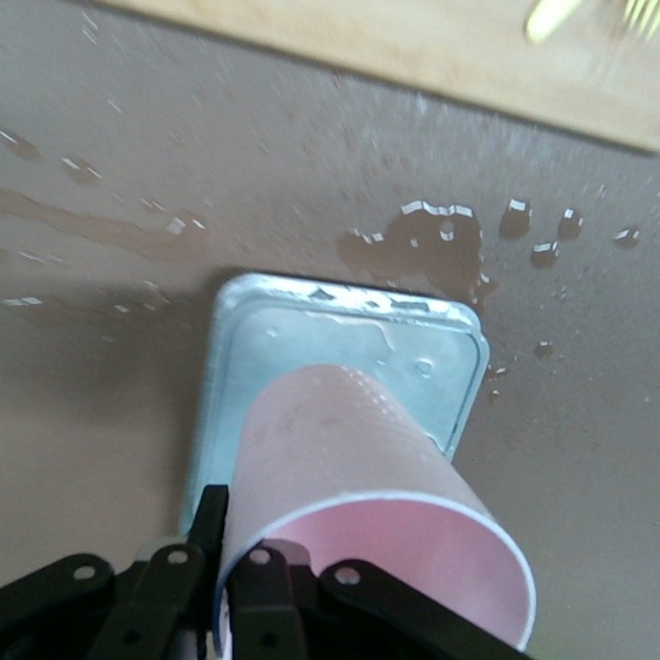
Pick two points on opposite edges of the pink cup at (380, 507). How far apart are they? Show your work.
Physical size ≈ 5.9 cm
Opposite edges: (230, 507), (485, 508)
Size in the image = sqrt((485 - 230)^2 + (508 - 507)^2) = 255 px
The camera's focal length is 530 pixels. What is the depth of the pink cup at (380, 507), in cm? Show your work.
Depth = focal length * physical size / size in the image = 530 * 5.9 / 255 = 12.3 cm
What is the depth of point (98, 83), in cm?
23.9
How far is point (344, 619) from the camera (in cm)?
10.5
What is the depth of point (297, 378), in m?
0.18
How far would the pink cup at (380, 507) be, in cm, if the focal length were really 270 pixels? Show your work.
Depth = focal length * physical size / size in the image = 270 * 5.9 / 255 = 6.2 cm
